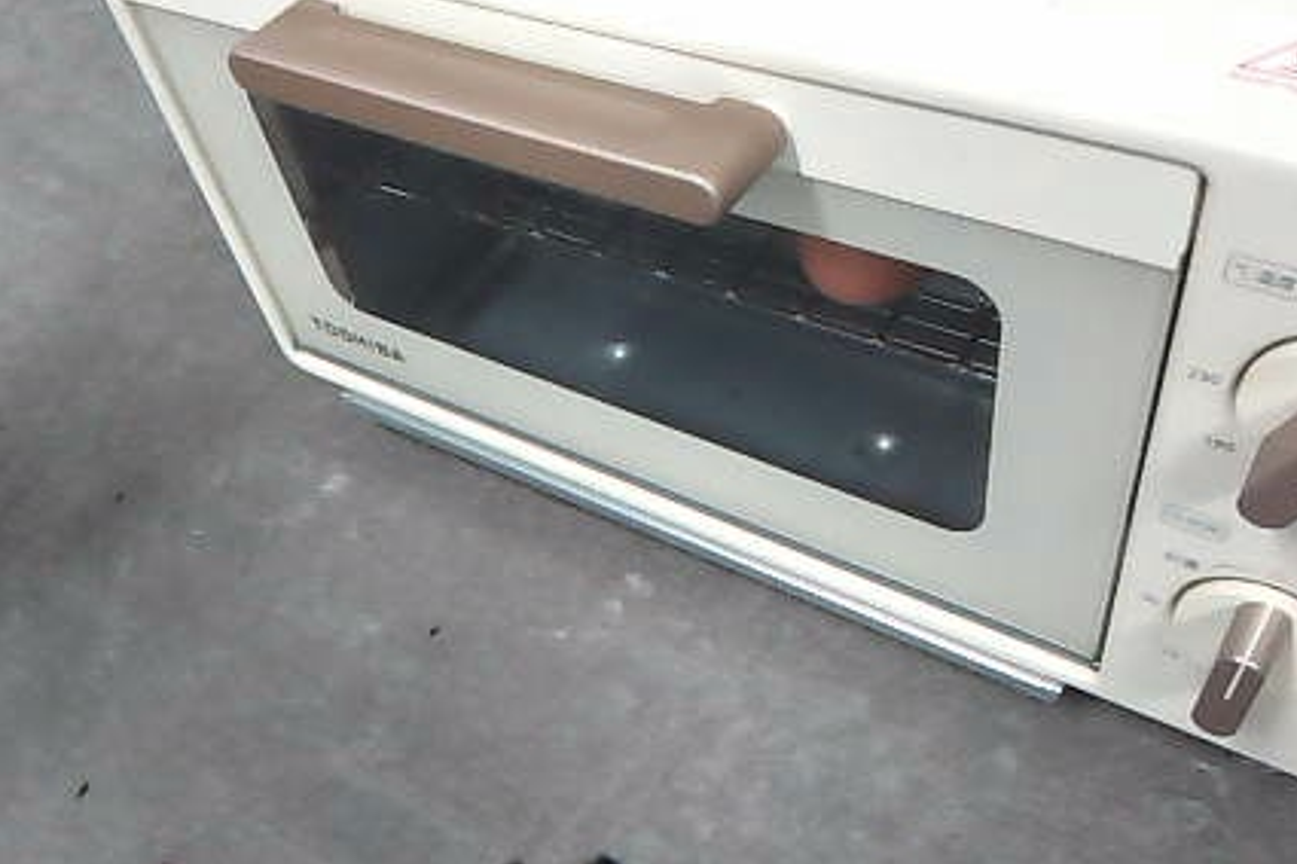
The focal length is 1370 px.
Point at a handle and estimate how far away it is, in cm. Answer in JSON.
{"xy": [654, 151], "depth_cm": 27.9}
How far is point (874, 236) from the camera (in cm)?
29.2
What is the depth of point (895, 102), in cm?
26.1
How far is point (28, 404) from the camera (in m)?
0.556
